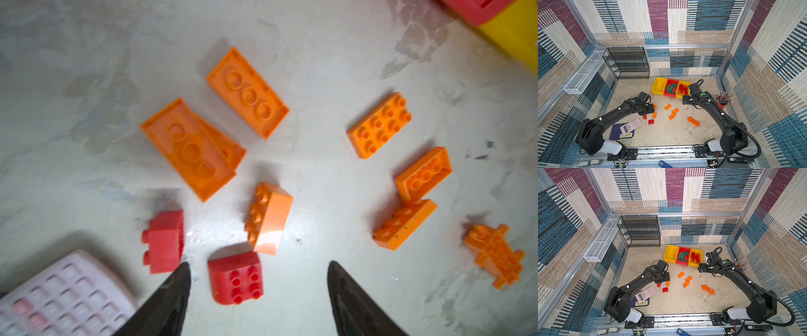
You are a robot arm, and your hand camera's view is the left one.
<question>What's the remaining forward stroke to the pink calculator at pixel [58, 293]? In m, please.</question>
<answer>Approx. 0.020 metres.</answer>
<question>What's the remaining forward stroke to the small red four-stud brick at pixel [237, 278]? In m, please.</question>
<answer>Approx. 0.040 metres.</answer>
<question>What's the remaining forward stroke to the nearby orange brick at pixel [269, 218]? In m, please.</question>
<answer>Approx. 0.053 metres.</answer>
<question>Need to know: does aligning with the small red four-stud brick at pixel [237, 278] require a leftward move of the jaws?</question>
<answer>yes</answer>
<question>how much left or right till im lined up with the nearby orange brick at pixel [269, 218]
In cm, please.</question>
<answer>About 1.0 centimetres to the right.</answer>
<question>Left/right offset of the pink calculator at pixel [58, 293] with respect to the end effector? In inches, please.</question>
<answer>That's 5.5 inches to the left.</answer>
